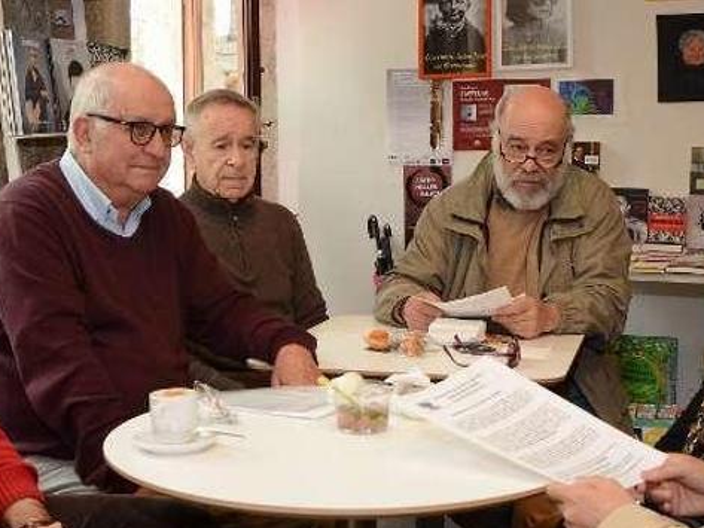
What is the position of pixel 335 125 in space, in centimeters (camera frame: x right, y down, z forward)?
(-8, -64, 508)

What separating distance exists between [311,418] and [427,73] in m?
3.16

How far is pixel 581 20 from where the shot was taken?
15.4 feet

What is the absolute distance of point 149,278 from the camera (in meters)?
2.47

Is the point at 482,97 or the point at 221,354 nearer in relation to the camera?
the point at 221,354

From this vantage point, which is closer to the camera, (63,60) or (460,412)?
(460,412)

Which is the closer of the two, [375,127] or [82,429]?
[82,429]

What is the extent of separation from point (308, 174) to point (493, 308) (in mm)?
2362

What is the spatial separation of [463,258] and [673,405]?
1799 mm

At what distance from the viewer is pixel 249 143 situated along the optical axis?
3343mm

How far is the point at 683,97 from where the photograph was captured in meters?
4.59

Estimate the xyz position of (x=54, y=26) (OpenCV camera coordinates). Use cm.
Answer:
(-87, -69, 321)

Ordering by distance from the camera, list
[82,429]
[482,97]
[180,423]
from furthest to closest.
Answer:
[482,97]
[82,429]
[180,423]

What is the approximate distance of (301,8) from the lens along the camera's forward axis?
510 centimetres

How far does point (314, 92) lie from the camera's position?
16.7 ft

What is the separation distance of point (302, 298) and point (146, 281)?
3.69 feet

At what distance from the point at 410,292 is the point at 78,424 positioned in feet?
4.36

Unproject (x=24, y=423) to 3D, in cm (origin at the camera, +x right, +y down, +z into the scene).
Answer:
(-69, 34, 231)

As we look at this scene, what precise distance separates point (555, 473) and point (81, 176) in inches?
50.1

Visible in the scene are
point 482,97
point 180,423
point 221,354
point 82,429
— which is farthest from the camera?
point 482,97

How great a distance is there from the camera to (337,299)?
5.16 metres

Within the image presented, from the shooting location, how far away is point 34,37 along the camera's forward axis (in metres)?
3.05

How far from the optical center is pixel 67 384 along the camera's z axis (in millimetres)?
2141
